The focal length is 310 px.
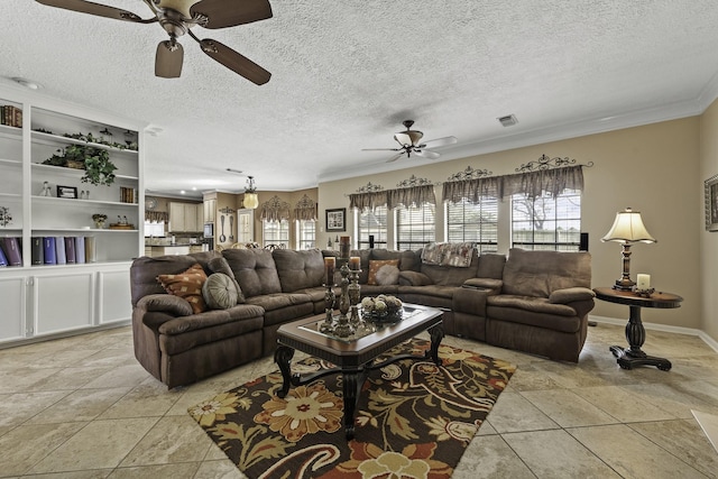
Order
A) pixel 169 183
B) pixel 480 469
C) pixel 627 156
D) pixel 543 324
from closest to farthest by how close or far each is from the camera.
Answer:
pixel 480 469, pixel 543 324, pixel 627 156, pixel 169 183

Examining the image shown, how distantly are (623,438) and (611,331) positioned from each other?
2546mm

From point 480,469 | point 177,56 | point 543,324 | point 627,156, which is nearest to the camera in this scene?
point 480,469

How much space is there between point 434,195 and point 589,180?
233 centimetres

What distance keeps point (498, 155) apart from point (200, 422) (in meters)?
5.19

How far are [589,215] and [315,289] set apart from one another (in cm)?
392

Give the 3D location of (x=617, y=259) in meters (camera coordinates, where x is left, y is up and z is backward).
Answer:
(-3.44, -0.27, -4.11)

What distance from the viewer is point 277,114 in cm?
399

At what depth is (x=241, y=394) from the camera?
7.64ft

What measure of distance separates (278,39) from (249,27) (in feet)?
0.75

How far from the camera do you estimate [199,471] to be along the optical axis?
61.4 inches

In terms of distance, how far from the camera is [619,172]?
4.07 metres

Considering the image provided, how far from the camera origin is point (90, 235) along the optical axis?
4152mm

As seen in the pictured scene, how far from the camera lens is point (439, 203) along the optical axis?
228 inches

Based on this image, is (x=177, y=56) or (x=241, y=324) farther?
(x=241, y=324)

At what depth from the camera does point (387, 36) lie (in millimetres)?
2412

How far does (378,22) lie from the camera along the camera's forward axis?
7.41ft

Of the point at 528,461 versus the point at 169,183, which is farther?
the point at 169,183

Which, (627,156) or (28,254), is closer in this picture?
(28,254)

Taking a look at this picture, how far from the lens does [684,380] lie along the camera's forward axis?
251cm

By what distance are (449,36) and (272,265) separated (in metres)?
3.07

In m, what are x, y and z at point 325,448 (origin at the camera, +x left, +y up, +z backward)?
(0.19, -1.17, -1.73)

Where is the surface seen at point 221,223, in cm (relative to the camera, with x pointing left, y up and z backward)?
(429, 49, -966)
